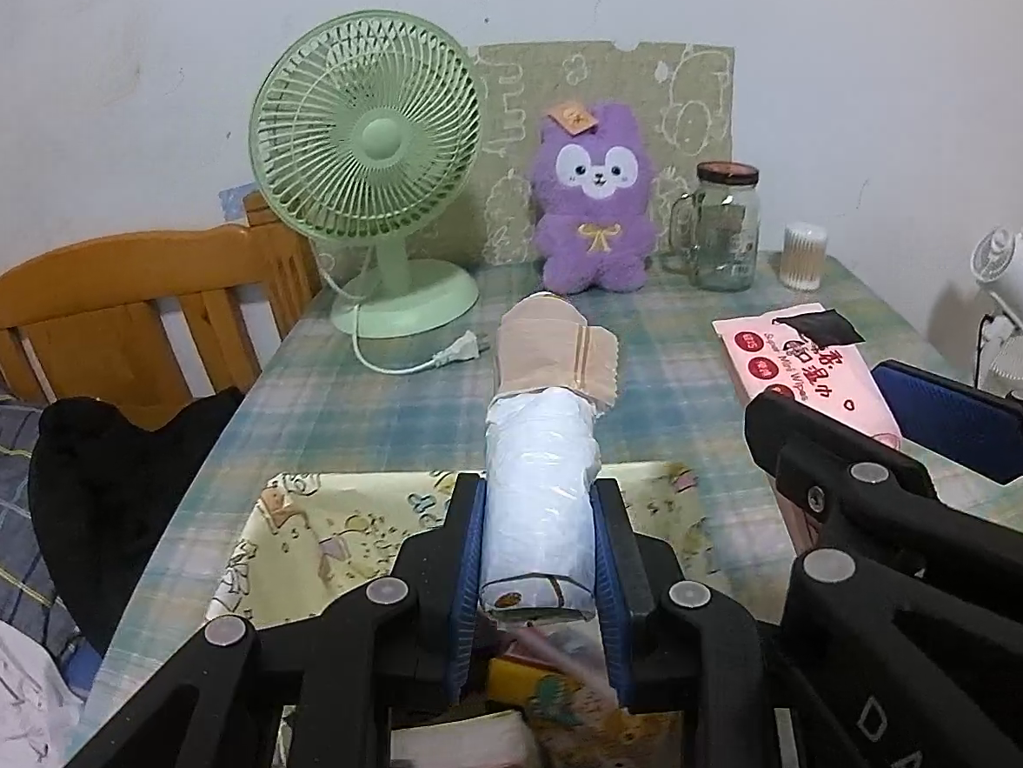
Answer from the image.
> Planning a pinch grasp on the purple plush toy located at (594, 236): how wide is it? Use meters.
0.126 meters
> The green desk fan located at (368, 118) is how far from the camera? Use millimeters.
399 millimeters
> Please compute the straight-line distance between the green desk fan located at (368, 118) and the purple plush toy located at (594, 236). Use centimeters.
27.0 centimeters
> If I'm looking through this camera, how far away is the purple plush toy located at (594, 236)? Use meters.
0.564 meters
